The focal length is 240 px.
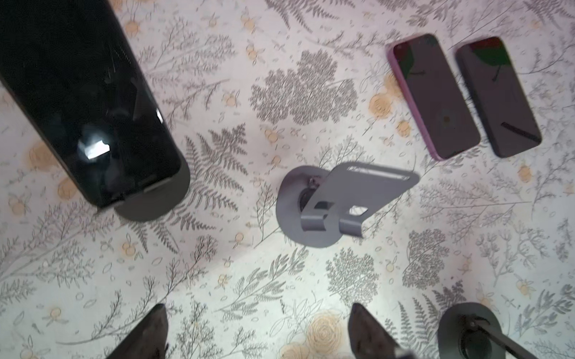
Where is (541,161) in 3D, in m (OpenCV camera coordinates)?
(0.318, -0.023, 0.345)

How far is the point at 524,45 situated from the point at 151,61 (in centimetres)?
48.5

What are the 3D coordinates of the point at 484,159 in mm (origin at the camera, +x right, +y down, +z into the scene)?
(239, -24, 326)

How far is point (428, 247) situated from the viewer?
291 millimetres

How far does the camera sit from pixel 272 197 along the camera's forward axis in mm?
254

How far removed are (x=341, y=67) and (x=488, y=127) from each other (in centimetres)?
19.7

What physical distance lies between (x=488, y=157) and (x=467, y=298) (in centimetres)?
16.0

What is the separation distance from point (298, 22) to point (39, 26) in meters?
0.247

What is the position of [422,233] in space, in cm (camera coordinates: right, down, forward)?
(14.9, 5.7, 29.1)

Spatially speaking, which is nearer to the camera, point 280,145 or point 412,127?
point 280,145

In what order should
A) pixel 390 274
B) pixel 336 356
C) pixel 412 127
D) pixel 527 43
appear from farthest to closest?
pixel 527 43 > pixel 412 127 > pixel 390 274 > pixel 336 356

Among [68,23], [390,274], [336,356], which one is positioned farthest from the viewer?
[390,274]

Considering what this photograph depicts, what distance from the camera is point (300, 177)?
26.4cm

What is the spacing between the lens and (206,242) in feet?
0.762

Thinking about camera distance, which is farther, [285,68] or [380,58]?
[380,58]

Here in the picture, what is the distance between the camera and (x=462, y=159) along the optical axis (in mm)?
318

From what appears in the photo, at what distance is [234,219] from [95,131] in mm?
139

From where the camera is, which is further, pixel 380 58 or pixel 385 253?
pixel 380 58

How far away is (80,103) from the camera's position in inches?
5.26

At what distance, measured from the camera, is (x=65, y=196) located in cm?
20.5

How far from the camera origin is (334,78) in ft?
0.952

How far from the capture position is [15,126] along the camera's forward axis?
20.2cm

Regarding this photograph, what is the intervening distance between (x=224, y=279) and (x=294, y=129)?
16.3 centimetres
